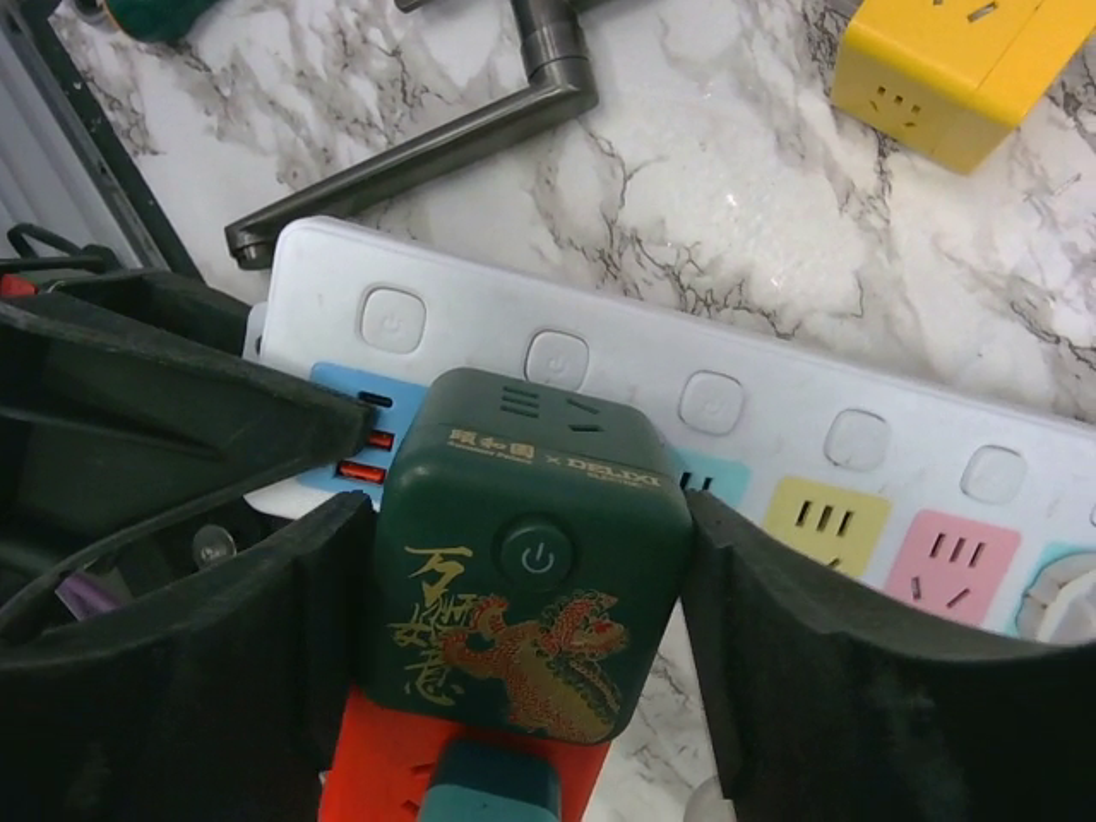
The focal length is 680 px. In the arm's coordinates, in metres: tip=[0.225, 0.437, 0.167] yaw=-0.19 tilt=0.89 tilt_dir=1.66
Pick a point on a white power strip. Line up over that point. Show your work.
White power strip: at (934, 495)
Spot straight below the gripper: (525, 503)
Gap right in the picture ~ 0.094 m
Gap up in the picture ~ -0.005 m
Picture right, in the arm's axes = (cos(yaw), sin(yaw)) = (cos(-0.19), sin(-0.19)) = (0.982, -0.189)
Picture up, in the arm's axes = (-sin(yaw), cos(yaw)) = (0.189, 0.982)
Move = gap right * picture right + gap up * picture up = 0.094 * (0.982, -0.189) + (-0.005) * (0.189, 0.982) = (0.091, -0.023) m
New position = tip + move = (0.225, 0.437) + (0.091, -0.023) = (0.316, 0.414) m
Distance to move = sqrt(0.091**2 + (-0.023)**2) = 0.094 m
Already lined up (within 0.02 m)? 0.094 >= 0.02, so no
